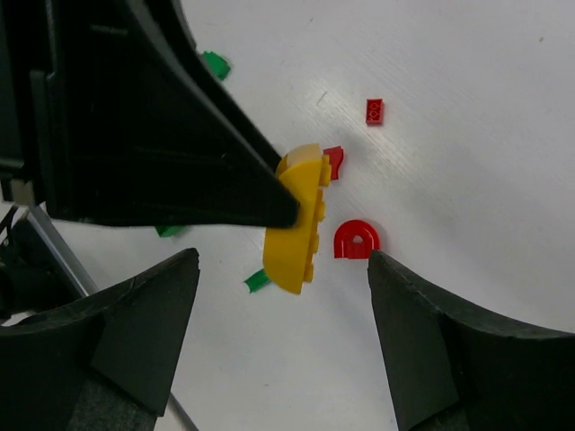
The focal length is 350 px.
* **line length the spot at pixel (552, 322) to the spot at pixel (514, 372) (millimeters):** 339
* **the spot at pixel (48, 362) camera depth (millimeters):** 61
* **the spot at pixel (367, 191) to the spot at pixel (48, 362) straight line (millimeters):** 332
